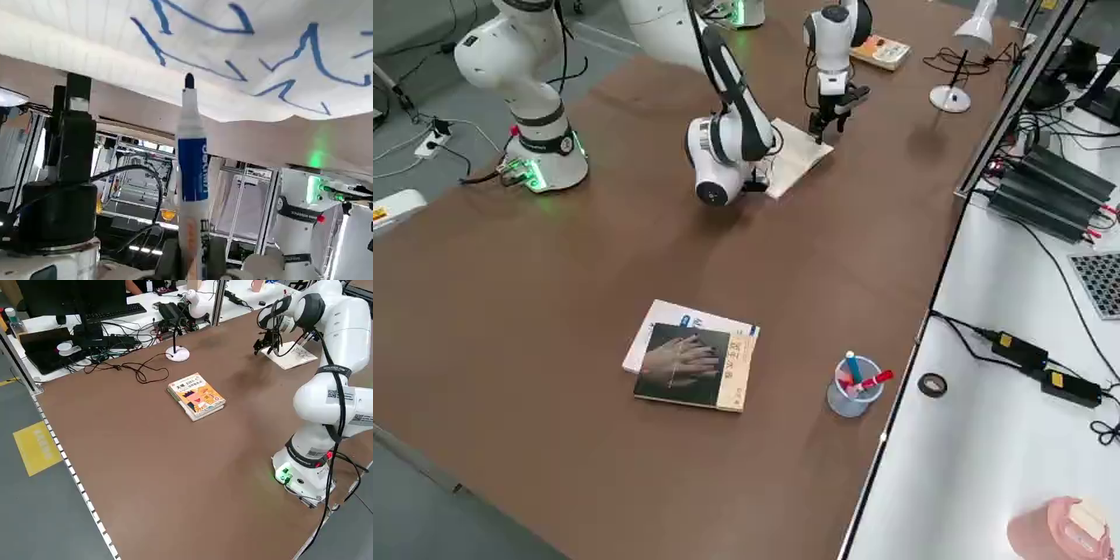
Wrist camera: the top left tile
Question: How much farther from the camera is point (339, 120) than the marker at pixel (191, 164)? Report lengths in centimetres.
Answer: ~11 cm

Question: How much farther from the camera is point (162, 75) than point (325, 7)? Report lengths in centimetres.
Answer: ~12 cm

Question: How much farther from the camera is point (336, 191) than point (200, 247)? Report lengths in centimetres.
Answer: ~69 cm

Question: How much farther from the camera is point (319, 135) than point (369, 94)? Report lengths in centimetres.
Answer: ~18 cm

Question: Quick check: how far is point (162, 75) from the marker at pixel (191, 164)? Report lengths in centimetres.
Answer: ~10 cm

